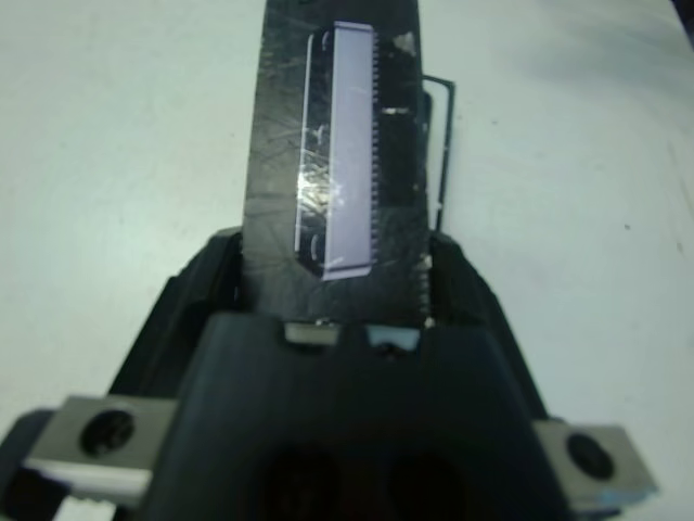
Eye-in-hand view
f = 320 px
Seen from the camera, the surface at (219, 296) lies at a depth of 3 inches.
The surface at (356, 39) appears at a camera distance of 4 inches.
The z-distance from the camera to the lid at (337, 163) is 4 inches.
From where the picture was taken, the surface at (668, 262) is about 8 inches away.
